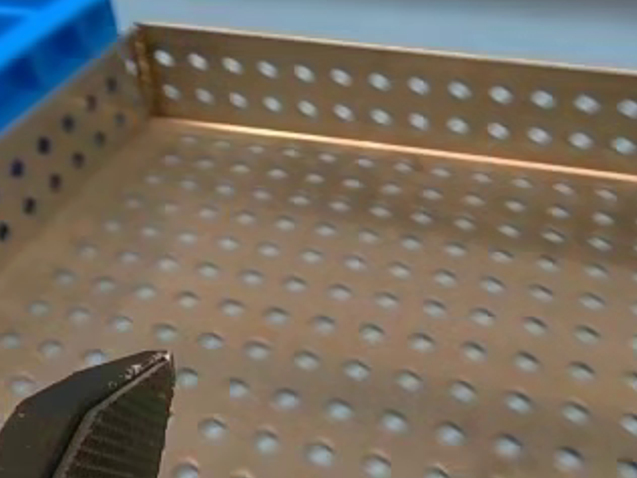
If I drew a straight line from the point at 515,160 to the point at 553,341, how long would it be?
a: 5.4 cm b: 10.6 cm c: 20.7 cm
b
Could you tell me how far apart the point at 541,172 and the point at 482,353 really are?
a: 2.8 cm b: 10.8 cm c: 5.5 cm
b
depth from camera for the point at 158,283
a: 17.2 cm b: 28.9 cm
b
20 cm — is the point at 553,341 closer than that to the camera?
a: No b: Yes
a
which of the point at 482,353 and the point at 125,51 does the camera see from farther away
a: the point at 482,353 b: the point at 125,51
b
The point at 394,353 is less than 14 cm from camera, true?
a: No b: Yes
a
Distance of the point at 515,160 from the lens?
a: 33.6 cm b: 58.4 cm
a
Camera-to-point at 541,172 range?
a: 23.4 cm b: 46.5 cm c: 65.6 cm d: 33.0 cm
d
